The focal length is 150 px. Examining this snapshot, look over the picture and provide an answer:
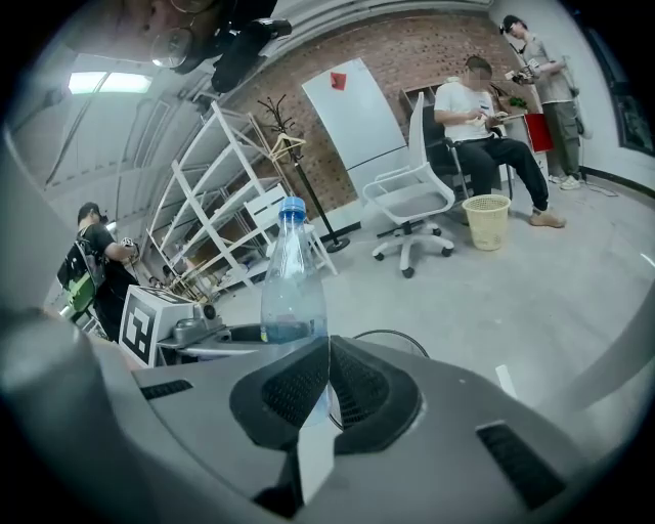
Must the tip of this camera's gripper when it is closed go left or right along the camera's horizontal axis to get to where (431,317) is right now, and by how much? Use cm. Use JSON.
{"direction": "right", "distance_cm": 43.4}

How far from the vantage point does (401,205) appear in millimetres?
678

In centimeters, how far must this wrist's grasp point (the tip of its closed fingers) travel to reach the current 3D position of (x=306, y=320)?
1.7

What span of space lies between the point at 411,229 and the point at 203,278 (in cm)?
371.6

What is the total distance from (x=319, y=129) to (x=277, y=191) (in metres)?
0.99

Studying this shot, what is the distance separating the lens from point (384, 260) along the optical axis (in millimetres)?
1074

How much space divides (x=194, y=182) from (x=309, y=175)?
1.97m

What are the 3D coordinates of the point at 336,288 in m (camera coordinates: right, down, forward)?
(0.057, 0.183, 1.076)

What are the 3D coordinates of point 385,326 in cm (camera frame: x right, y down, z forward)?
(25.3, 28.8, 63.4)

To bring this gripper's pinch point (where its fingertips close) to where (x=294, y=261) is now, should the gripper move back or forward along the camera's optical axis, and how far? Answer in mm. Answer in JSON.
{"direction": "forward", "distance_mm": 27}

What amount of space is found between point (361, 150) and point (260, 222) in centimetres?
101.9

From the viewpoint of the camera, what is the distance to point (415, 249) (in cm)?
100.5

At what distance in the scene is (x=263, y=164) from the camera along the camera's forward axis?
1732mm

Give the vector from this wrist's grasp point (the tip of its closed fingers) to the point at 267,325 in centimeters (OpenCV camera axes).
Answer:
(-4.3, 0.0, 1.1)

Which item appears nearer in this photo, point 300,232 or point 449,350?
point 300,232

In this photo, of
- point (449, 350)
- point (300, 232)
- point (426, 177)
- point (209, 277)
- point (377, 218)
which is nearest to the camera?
point (300, 232)

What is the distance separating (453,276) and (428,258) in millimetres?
232

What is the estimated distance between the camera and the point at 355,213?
6.116ft

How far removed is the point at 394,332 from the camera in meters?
0.32

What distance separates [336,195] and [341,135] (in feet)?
2.76

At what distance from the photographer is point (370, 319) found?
0.71 metres

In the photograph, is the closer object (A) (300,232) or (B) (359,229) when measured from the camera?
(A) (300,232)

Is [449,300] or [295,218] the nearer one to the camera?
[295,218]

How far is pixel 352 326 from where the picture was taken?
2.370ft

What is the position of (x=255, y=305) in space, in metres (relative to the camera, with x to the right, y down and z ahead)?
(-0.733, 0.438, 1.449)

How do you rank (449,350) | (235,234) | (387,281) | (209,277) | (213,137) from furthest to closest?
(209,277) → (235,234) → (213,137) → (387,281) → (449,350)

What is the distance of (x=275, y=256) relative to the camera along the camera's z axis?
0.14 m
